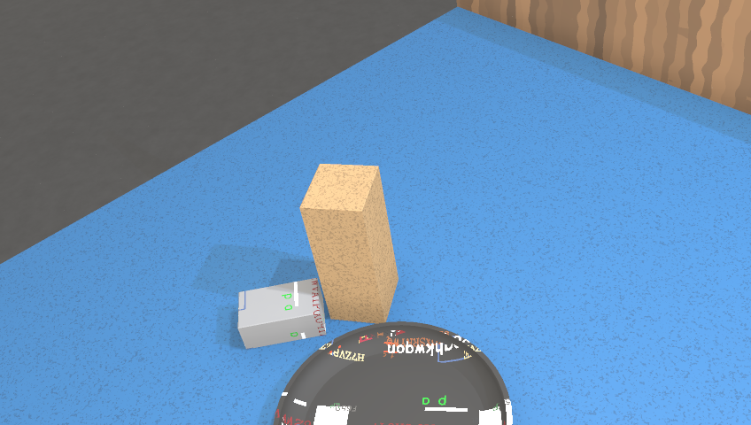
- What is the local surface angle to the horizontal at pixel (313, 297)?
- 1°
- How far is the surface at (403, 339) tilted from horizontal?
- 35°
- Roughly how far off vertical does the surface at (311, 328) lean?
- 0°
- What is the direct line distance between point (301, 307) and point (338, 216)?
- 12.1 centimeters
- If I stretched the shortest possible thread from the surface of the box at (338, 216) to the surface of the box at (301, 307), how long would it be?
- 0.6 centimeters
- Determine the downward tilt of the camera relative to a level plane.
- 41°
